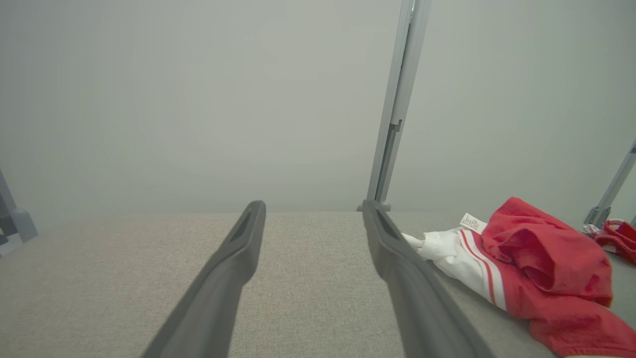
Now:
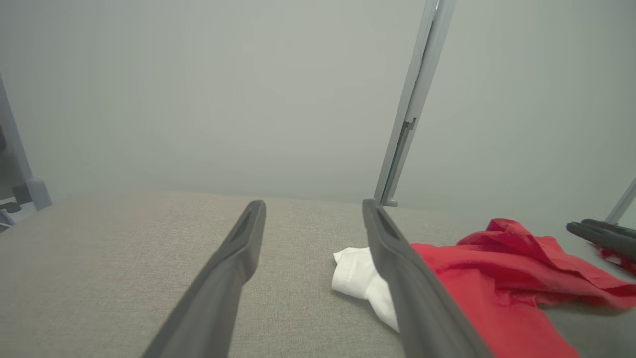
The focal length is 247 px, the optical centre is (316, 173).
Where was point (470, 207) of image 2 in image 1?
[464, 203]
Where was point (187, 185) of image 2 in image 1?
[176, 204]
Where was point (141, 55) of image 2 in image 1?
[119, 77]
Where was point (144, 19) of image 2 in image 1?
[120, 40]
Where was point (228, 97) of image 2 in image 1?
[211, 113]
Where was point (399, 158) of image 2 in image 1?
[388, 161]
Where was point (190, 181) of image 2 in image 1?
[178, 201]
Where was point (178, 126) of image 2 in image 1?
[162, 145]
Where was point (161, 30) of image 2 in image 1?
[138, 50]
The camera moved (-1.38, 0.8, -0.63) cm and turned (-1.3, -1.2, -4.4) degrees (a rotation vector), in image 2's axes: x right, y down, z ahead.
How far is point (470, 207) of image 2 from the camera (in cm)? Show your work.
Same point in image 1: (464, 203)
Lens distortion: small
Corrected for the turn = (464, 203) rotated by (1.3, 1.2, 4.4) degrees = (468, 209)
Parallax in x = 468 - 470 = -2 px, too small to triangulate
Depth ≈ 81.2 cm
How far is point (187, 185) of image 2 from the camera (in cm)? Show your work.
Same point in image 1: (176, 204)
Lens distortion: small
Corrected for the turn = (176, 204) rotated by (1.3, 1.2, 4.4) degrees = (181, 188)
Parallax in x = 181 - 187 = -6 px, too small to triangulate
Depth ≈ 66.5 cm
